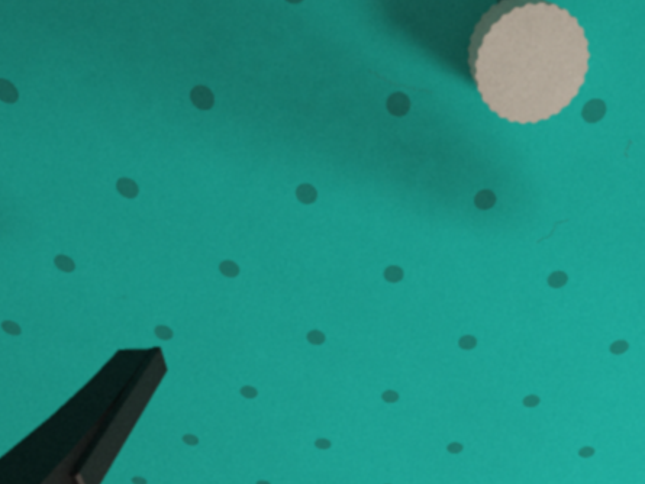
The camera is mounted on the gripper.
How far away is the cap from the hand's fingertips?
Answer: 5.9 cm
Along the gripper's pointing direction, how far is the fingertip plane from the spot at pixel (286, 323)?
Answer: 2.9 cm
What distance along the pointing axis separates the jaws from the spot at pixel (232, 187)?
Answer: 2.8 cm
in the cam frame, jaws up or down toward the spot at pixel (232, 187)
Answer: up
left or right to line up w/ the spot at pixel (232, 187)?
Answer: left
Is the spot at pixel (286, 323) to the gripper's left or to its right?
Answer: left
